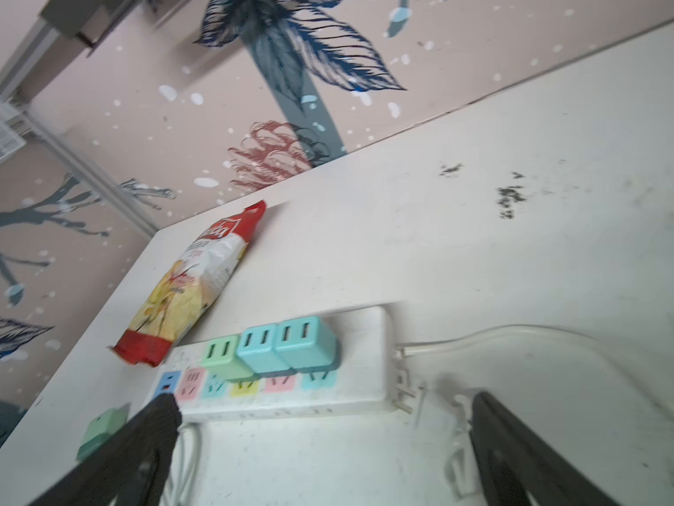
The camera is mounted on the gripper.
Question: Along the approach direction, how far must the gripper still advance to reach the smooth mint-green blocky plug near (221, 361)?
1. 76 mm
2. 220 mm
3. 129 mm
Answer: 3.

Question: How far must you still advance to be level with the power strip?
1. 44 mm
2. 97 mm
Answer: 2.

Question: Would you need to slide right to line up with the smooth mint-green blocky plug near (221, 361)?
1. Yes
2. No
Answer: 2.

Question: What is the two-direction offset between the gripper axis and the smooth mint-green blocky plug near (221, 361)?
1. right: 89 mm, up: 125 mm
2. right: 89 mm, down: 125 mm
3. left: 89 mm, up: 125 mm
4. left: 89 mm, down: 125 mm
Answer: 4.

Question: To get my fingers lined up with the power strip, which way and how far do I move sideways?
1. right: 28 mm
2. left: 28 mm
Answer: 1.

